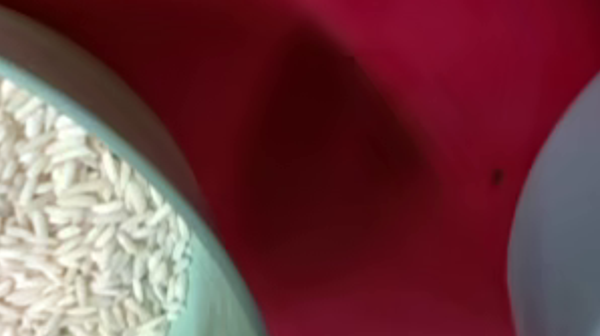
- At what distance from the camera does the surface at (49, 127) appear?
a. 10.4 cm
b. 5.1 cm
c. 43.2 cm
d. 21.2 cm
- a.
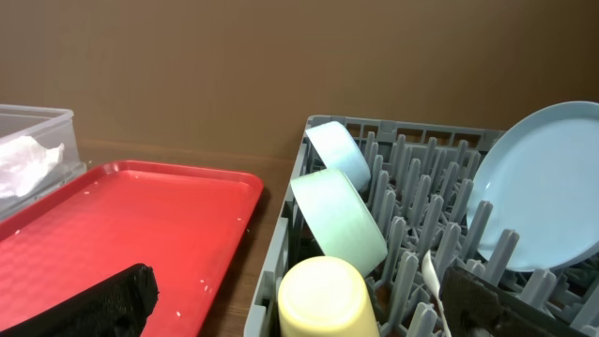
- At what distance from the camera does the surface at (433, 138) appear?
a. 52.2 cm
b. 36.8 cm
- a.
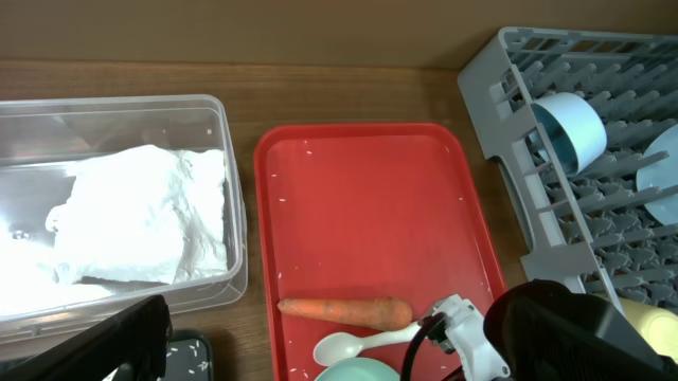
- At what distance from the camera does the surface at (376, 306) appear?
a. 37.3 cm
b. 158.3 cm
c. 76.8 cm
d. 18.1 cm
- a.
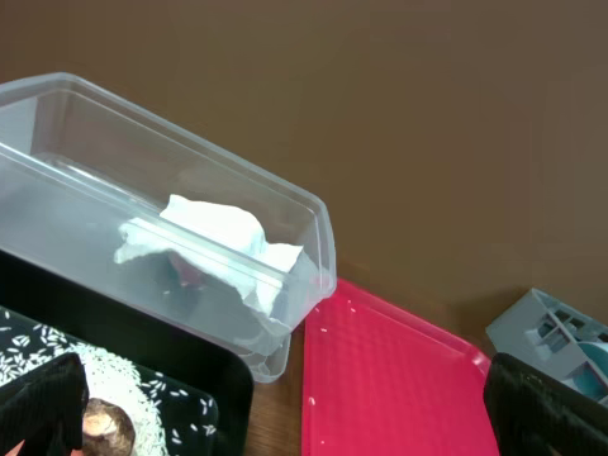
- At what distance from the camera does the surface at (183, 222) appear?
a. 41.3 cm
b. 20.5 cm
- a.
